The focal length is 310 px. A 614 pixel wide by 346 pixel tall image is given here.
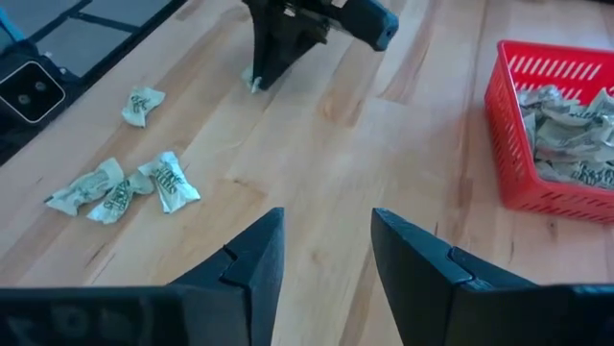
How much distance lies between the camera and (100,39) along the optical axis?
5.543ft

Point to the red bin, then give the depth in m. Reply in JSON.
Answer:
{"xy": [552, 135], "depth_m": 0.244}

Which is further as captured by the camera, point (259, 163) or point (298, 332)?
point (259, 163)

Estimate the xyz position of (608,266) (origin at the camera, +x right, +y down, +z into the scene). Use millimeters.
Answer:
(217, 68, 221)

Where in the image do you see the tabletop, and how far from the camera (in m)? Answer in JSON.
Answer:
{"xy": [225, 111], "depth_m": 0.305}

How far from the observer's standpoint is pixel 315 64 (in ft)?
1.120

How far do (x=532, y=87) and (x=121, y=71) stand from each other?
42.0 cm

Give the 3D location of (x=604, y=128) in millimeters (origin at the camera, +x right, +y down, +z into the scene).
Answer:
(198, -29, 204)

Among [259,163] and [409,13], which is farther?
[409,13]

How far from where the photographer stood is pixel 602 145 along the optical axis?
20.4 centimetres

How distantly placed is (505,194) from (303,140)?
0.170m

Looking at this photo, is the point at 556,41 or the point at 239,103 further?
the point at 556,41

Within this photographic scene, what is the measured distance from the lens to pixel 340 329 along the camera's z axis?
0.200 m

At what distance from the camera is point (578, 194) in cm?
19.9

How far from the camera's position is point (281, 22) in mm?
275

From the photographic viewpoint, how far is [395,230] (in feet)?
0.285

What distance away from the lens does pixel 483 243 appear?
231mm

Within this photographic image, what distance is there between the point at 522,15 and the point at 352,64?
0.244m

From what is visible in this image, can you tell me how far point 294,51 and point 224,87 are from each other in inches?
3.19
